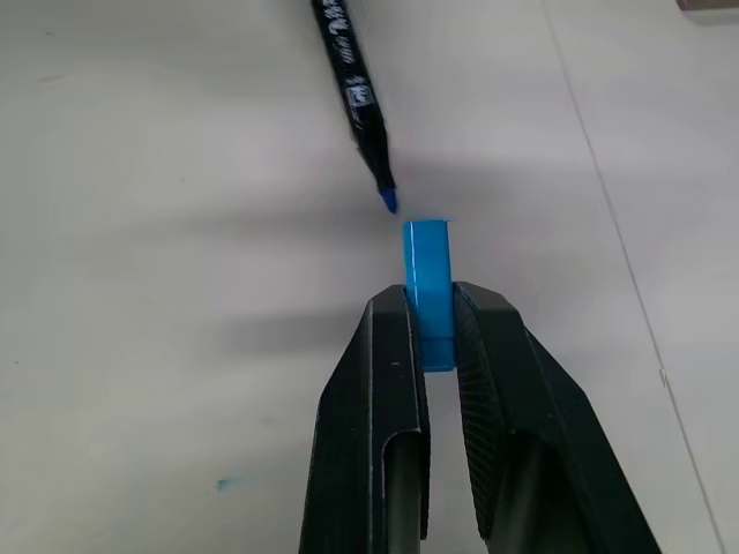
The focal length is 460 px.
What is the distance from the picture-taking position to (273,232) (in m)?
0.165

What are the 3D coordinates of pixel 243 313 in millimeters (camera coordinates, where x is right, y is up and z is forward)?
(-40, -12, 152)

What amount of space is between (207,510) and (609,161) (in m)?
0.244

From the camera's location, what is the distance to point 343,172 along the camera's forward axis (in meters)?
0.181

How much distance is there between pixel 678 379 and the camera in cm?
20.4

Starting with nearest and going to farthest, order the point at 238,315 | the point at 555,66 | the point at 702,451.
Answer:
the point at 238,315
the point at 702,451
the point at 555,66

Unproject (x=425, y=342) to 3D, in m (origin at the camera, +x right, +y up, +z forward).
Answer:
(0.013, -0.013, 0.092)

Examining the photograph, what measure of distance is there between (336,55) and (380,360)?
0.149m

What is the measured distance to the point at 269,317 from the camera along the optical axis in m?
0.154

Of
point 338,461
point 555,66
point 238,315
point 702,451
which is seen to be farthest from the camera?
point 555,66

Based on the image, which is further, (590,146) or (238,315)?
(590,146)

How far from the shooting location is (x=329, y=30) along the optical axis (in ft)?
0.598

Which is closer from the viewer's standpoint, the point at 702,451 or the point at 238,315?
the point at 238,315

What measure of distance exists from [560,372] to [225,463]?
0.105 meters

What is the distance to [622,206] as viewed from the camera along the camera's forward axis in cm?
23.2

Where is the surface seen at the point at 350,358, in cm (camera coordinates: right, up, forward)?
(-0.2, -1.3, 7.2)

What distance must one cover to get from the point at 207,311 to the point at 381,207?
77 mm

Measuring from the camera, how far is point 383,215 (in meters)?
0.180

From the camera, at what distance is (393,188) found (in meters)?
0.177

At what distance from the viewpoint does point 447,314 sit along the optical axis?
0.308 feet

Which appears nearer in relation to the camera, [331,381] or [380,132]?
[331,381]

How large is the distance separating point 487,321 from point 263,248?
105mm
